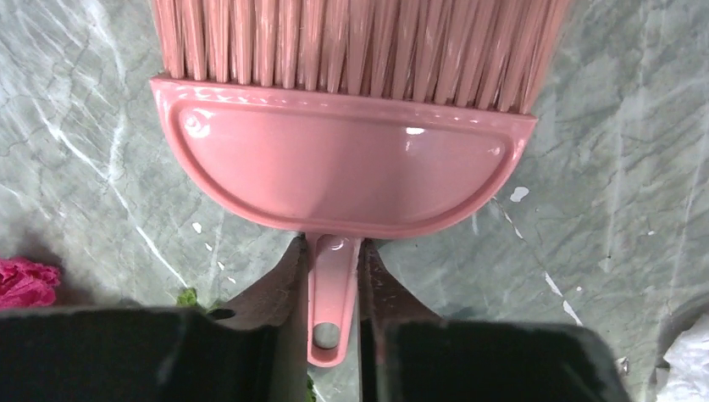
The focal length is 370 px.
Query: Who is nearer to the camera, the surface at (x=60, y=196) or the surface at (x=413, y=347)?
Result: The surface at (x=413, y=347), by the look of it.
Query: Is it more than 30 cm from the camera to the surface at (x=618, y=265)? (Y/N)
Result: N
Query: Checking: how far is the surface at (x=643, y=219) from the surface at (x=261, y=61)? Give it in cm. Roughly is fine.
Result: Around 16 cm, point to point.
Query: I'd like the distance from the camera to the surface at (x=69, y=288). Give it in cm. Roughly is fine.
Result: That's 17 cm.
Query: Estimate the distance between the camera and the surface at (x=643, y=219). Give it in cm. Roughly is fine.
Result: Close to 14 cm.
